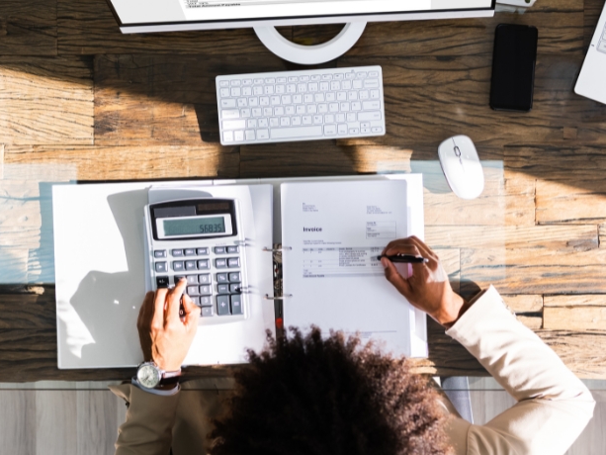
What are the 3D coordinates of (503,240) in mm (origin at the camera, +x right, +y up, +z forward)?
(398, -26, 1114)

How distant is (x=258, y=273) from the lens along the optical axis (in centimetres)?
110

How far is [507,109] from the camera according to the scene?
1.10 metres

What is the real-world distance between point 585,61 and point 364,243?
22.1 inches

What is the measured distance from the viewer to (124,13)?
102 centimetres

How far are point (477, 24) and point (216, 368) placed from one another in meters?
0.85

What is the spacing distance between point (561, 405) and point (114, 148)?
1.00 m

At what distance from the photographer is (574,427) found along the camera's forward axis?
1070mm

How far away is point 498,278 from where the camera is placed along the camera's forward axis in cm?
112

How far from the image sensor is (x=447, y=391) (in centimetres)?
127

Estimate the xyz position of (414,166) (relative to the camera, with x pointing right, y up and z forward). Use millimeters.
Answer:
(221, 120, 1115)

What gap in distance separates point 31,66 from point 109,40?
166mm

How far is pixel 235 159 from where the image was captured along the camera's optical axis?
3.70 ft

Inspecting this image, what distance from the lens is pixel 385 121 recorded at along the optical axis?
111 centimetres

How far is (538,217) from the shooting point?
3.64 ft

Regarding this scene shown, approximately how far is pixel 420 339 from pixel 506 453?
0.25 meters

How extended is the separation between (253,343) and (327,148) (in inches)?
16.1

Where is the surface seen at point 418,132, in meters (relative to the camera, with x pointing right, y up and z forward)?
(0.23, 0.19, 1.11)
